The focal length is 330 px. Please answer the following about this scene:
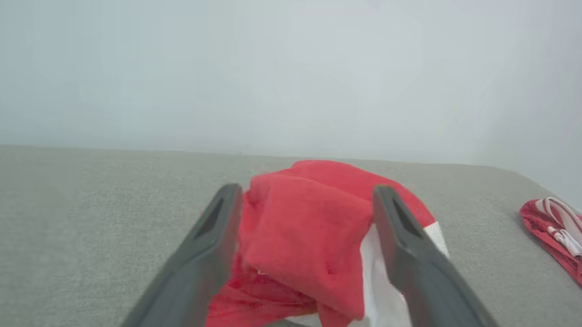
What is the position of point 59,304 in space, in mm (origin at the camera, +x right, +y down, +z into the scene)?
(-142, 86, 189)

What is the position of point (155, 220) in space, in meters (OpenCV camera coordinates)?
(-0.114, 0.048, 0.270)

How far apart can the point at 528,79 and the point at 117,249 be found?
86.6 centimetres

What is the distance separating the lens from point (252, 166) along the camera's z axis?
1.305 feet

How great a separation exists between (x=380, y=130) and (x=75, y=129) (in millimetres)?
554

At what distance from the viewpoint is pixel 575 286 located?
0.316m

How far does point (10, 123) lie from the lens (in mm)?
472

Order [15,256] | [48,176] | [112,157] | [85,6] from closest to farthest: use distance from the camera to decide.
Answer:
[15,256]
[48,176]
[112,157]
[85,6]

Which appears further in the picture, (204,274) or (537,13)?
(537,13)

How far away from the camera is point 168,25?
18.74 inches

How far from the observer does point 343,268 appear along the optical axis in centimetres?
16.6

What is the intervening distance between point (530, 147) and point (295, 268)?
0.931m

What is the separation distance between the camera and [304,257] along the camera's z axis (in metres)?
0.169

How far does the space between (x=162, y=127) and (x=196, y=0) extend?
0.667ft

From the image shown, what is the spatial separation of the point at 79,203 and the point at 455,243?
0.360 meters

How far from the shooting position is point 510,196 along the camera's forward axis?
48.4 centimetres

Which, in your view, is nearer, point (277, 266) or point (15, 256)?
point (277, 266)

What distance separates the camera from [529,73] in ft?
2.350

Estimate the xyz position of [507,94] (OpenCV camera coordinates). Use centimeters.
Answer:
(49.2, -15.8, 73.0)

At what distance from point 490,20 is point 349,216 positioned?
652 millimetres

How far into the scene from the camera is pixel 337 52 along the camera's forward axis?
22.43 inches

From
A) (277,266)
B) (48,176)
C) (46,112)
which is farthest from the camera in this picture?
(46,112)

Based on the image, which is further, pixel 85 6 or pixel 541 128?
pixel 541 128
